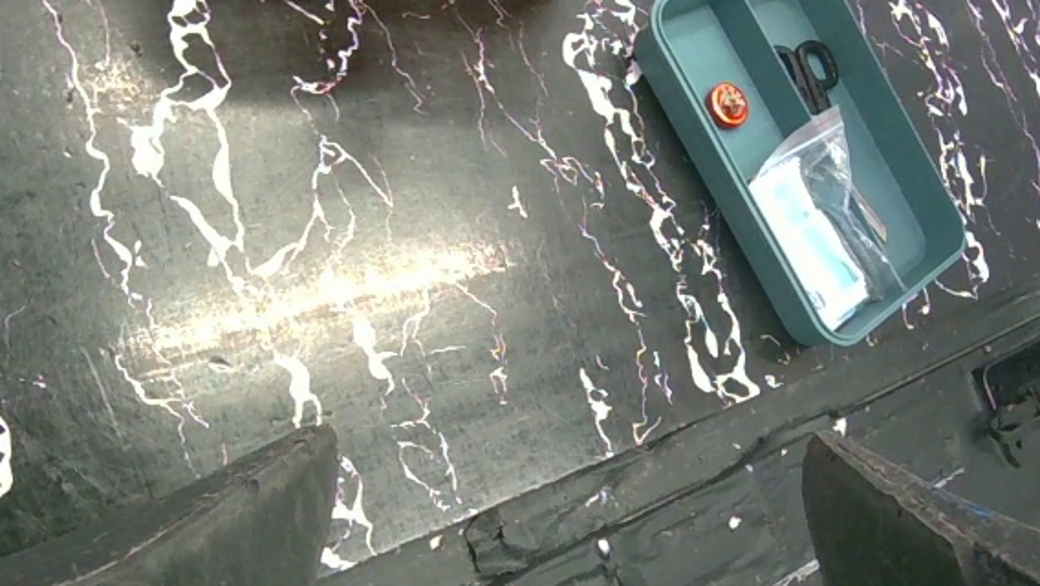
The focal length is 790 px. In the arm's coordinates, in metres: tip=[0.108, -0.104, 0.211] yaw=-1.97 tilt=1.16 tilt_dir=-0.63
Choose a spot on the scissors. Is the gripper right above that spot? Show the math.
Scissors: at (806, 59)
Going straight down, the gripper lands at: (342, 494)
Error right in the picture ≈ 0.266 m
Error up in the picture ≈ 0.277 m
Picture right, in the arm's axes = (cos(yaw), sin(yaw)) = (cos(-1.97), sin(-1.97)) = (-0.389, -0.921)
Picture up, in the arm's axes = (-sin(yaw), cos(yaw)) = (0.921, -0.389)
Move = error right × picture right + error up × picture up = 0.266 × (-0.389, -0.921) + 0.277 × (0.921, -0.389) = (0.152, -0.353) m
Goal = tip + move = (0.108, -0.104) + (0.152, -0.353) = (0.260, -0.457) m
Distance to move = √(0.152² + (-0.353)²) = 0.384 m
Lined up (within 0.02 m)? 0.384 ≥ 0.02, so no
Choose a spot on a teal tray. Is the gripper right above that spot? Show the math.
Teal tray: at (762, 6)
Going straight down, the gripper lands at: (342, 494)
Error right in the picture ≈ 0.233 m
Error up in the picture ≈ 0.304 m
Picture right, in the arm's axes = (cos(yaw), sin(yaw)) = (cos(-1.97), sin(-1.97)) = (-0.389, -0.921)
Picture up, in the arm's axes = (-sin(yaw), cos(yaw)) = (0.921, -0.389)
Move = error right × picture right + error up × picture up = 0.233 × (-0.389, -0.921) + 0.304 × (0.921, -0.389) = (0.189, -0.333) m
Goal = tip + move = (0.108, -0.104) + (0.189, -0.333) = (0.297, -0.437) m
Distance to move = √(0.189² + (-0.333)²) = 0.383 m
Lined up (within 0.02 m)? 0.383 ≥ 0.02, so no
